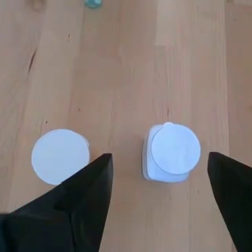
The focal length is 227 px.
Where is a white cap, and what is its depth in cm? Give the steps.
Pixel: (59, 157)
Edges: (34, 170), (84, 137)
Size in pixels = √((84 - 34)² + (170 - 137)²) = 60 px
True size ≈ 4.6 cm
Distance = focal length · true size / size in pixels = 227 · 4.6 / 60 = 17.4 cm
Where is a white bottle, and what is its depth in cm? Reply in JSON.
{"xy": [171, 154], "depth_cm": 17.3}
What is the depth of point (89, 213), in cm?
7.0
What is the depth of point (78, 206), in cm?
6.1
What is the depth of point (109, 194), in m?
0.09
